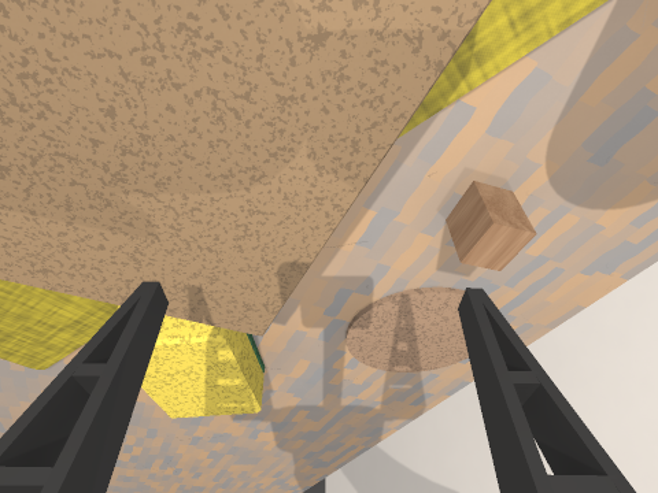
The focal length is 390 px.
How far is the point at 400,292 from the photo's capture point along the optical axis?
0.24 m

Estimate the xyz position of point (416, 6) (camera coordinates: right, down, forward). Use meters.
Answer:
(0.018, -0.050, 0.082)

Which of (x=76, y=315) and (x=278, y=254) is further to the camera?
(x=76, y=315)

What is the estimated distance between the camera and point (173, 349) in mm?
207

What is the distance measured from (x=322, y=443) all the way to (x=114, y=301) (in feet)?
1.13

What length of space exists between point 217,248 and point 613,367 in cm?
47.4

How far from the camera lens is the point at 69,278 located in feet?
0.46

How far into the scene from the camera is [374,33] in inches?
3.37

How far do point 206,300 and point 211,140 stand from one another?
0.236 feet

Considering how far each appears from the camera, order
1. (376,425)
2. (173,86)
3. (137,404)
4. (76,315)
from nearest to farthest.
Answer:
(173,86) → (76,315) → (137,404) → (376,425)

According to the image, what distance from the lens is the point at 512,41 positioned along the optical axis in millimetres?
134

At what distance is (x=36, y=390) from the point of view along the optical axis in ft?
1.04

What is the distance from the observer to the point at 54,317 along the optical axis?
0.24m

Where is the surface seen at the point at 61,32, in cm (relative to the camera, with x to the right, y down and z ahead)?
(-5.7, -4.5, 8.4)

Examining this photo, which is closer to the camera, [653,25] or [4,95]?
[4,95]

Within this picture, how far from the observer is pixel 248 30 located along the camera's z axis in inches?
3.33

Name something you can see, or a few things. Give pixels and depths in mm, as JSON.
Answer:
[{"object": "sponge", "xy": [204, 370], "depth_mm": 224}, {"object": "coaster", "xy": [409, 332], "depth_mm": 262}, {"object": "box", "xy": [152, 138], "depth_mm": 103}, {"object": "block", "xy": [488, 226], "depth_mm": 161}]

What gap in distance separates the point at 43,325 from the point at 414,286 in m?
0.23
